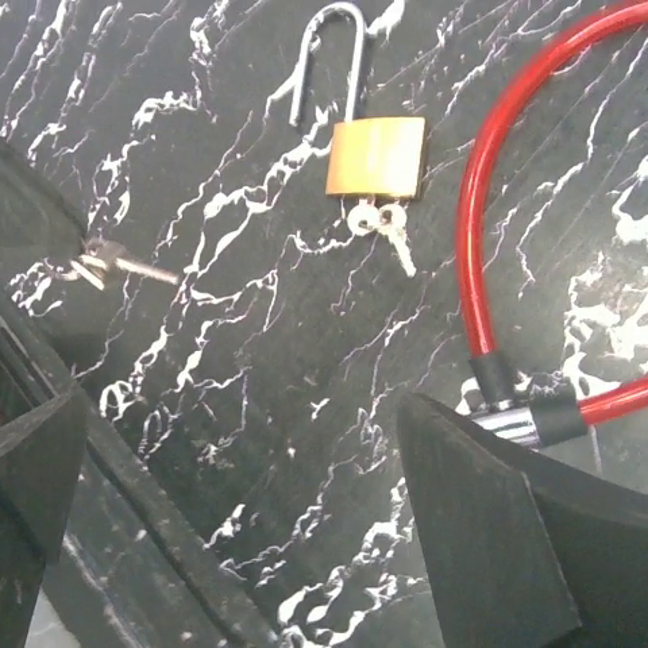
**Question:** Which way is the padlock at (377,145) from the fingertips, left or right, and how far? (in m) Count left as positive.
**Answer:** -0.085

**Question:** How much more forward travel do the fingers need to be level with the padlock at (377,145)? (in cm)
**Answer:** 21.8

